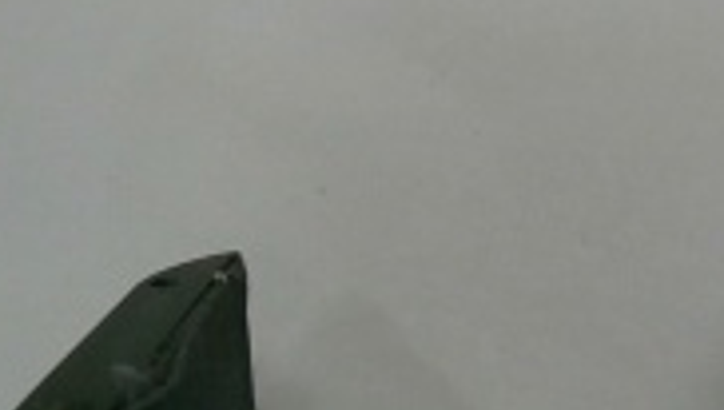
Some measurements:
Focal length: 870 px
the point at 300,336 vs the point at 371,45 nearer ... The point at 300,336
measured distance the point at 268,336 to the point at 37,5 ... 7 cm
the point at 37,5 camera distance ... 15 cm
the point at 252,105 observed depth ... 13 cm
estimated 3D distance, the point at 300,336 to the point at 252,105 ... 4 cm
Euclidean distance the point at 443,388 to the point at 371,45 ... 6 cm
